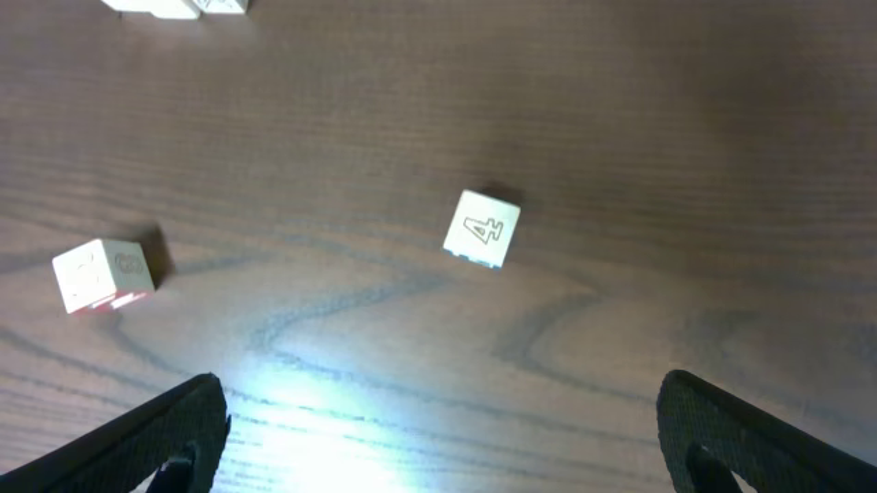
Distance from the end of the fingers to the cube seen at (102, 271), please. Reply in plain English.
From the end effector fingertips to the cube seen at (102, 271) it is 8.7 inches.
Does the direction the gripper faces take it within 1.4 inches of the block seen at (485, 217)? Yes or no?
yes
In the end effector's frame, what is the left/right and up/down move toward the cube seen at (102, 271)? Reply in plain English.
In the end effector's frame, pointing the fingers straight at the cube seen at (102, 271) calls for a shift of 6.9 inches left and 1.5 inches down.
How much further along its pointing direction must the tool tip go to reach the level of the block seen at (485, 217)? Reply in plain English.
The remaining forward travel before the fingers are even with the block seen at (485, 217) is 5.1 inches.
